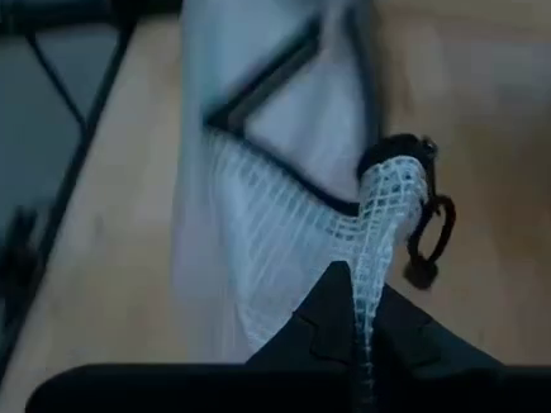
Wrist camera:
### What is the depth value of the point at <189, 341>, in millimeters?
The camera is 348 millimeters from the point at <189, 341>.

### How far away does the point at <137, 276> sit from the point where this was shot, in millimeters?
The depth is 394 millimeters.

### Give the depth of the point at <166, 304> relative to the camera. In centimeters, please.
Depth: 37.1 centimeters.

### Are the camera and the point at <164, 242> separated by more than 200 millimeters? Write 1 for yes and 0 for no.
1

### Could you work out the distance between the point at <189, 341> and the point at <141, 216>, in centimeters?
~15.0 centimeters

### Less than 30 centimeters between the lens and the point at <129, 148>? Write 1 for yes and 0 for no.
0

